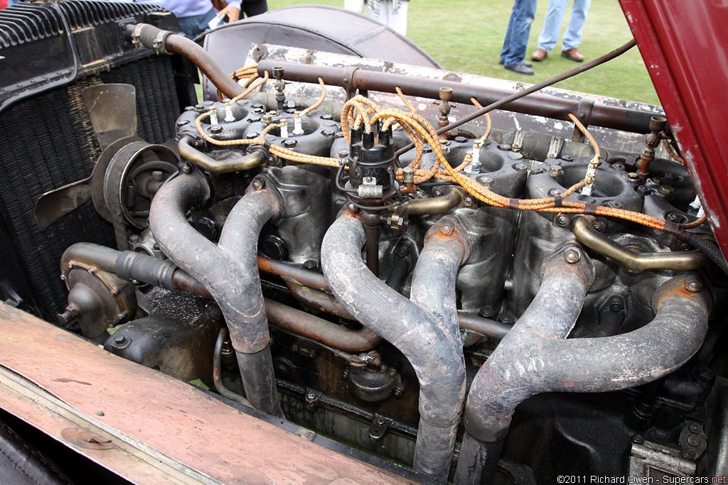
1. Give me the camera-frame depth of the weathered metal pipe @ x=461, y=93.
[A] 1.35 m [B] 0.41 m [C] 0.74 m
A
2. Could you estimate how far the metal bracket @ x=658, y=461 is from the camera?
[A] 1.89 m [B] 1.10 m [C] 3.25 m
B
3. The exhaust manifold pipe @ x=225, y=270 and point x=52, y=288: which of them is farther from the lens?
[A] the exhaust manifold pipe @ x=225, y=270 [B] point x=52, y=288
B
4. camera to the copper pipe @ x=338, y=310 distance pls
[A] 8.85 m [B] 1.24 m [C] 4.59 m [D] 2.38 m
B
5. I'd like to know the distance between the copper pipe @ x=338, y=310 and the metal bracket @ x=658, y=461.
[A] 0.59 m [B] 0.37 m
A
